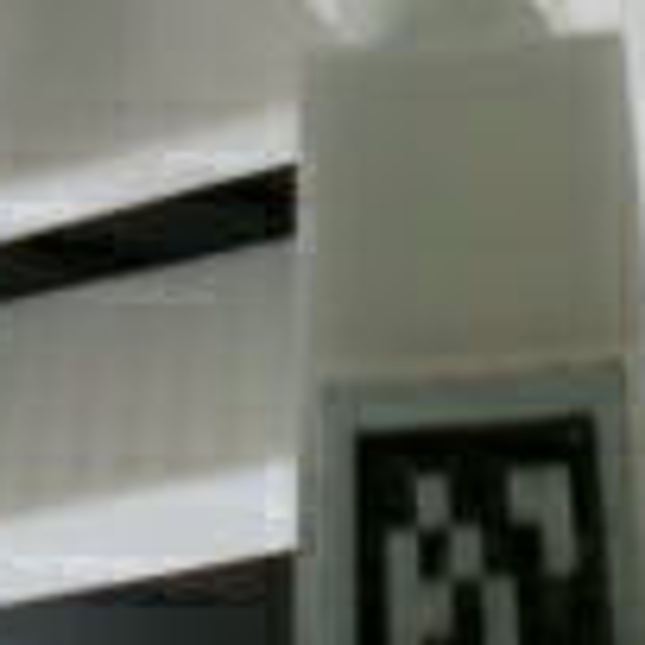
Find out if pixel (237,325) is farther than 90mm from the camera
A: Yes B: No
A
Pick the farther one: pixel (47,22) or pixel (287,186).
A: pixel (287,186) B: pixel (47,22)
A
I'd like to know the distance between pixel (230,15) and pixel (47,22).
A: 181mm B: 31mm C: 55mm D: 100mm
B
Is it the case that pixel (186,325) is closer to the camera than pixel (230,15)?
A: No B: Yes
A
